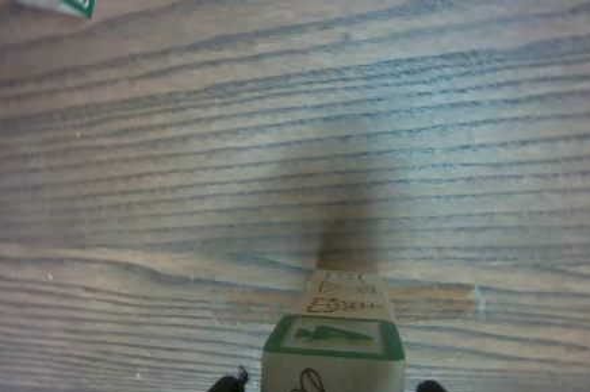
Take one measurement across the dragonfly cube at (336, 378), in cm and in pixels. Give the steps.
Actual span ≈ 2.8 cm
Edge pixels: (261, 376), (402, 380)
Span in the image = √((402 - 261)² + (380 - 376)²) = 141 px
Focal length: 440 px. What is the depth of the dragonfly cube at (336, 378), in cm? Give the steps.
Distance from the camera = focal length × actual span / span in the image = 440 × 2.8 / 141 = 8.7 cm
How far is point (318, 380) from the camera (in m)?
0.086
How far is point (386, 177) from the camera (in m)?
0.203
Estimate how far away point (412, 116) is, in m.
0.199
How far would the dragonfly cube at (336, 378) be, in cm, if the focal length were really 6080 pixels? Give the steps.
Distance from the camera = focal length × actual span / span in the image = 6080 × 2.8 / 141 = 120.7 cm
